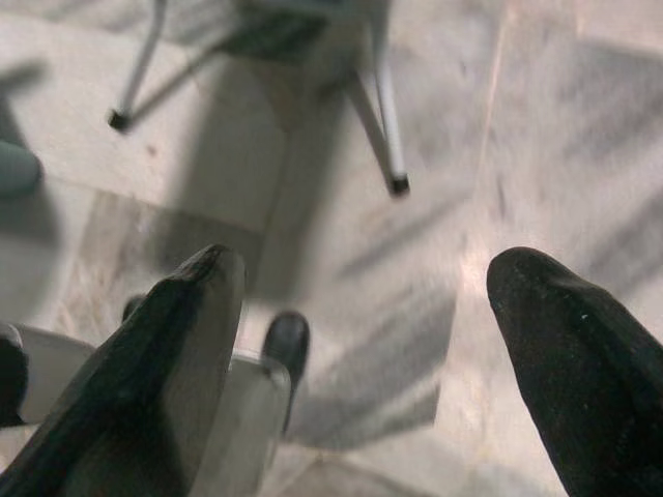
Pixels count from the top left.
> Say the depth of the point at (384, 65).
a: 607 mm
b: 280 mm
a: 607 mm
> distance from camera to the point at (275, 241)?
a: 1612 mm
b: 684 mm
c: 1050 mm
b: 684 mm
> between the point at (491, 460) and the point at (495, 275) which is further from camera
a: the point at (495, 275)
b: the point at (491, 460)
b: the point at (491, 460)
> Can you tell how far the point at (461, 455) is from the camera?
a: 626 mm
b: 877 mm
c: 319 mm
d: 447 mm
a: 626 mm
